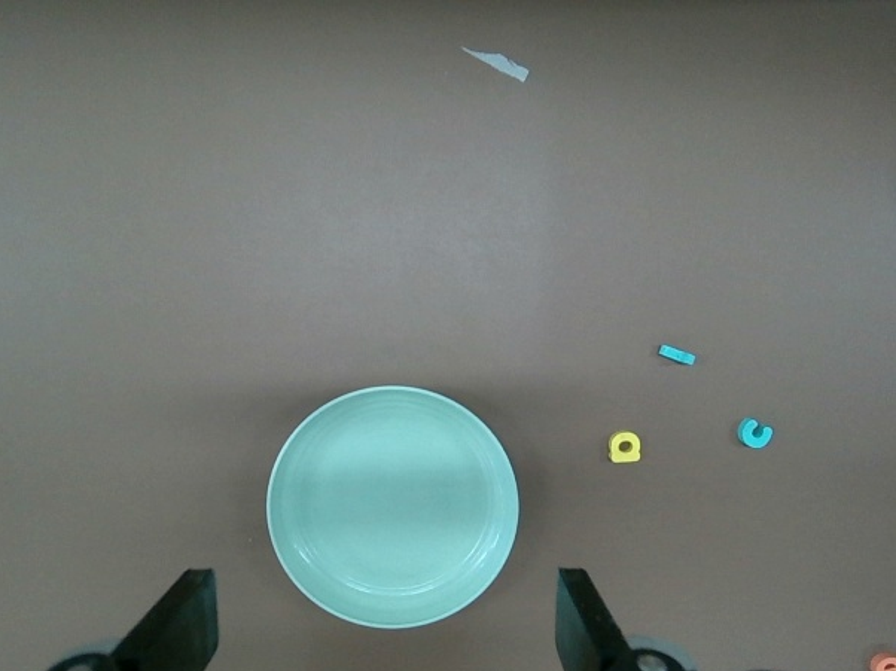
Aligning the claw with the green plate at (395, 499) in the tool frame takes 14 mm left and 75 mm down.
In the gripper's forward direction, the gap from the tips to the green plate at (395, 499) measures 302 mm.
